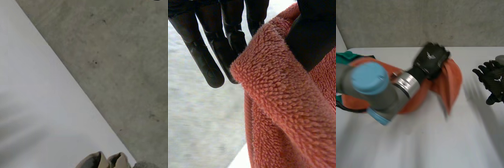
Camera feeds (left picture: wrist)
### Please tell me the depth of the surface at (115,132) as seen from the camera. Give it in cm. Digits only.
68.8

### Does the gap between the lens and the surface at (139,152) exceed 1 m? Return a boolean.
False

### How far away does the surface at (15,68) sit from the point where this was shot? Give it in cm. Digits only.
41.5

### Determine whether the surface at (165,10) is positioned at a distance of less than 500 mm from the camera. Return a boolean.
False

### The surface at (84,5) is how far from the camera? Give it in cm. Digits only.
68.9

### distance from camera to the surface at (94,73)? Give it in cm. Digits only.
69.4

